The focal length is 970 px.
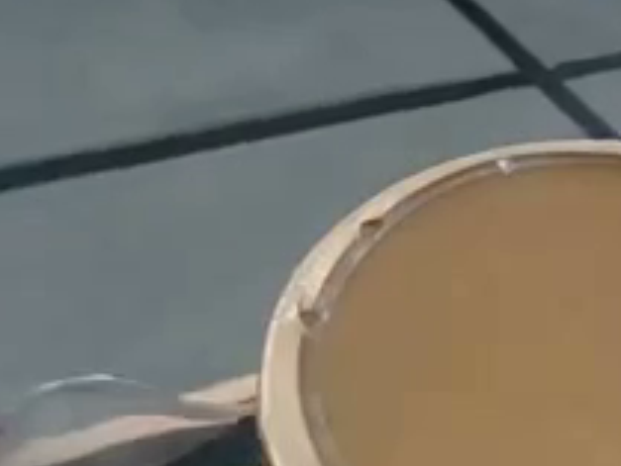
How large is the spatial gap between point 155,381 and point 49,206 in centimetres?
50.2

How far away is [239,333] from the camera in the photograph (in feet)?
5.303

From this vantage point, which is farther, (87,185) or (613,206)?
(87,185)

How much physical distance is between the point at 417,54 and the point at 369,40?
128 millimetres

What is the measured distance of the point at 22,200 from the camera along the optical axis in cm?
190.6

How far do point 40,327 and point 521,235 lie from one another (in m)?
1.614

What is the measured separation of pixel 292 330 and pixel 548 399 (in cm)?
2.7

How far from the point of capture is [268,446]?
0.083m

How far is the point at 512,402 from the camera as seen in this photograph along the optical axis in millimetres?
97

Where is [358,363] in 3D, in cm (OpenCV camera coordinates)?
(0.5, 1.3, 9.4)

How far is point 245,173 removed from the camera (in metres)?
1.970

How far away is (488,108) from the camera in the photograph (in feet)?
7.090

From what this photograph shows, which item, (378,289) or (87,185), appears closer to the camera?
(378,289)

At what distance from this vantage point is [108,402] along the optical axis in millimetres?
314

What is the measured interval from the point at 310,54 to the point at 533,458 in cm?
228.8

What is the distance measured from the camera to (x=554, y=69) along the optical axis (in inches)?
91.09

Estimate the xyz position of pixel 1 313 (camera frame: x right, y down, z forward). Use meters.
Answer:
(-0.484, 0.132, 1.674)

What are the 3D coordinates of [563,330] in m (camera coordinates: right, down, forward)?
(0.027, 0.010, 0.099)

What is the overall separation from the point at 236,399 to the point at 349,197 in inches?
63.08

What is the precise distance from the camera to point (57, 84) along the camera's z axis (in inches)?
87.52
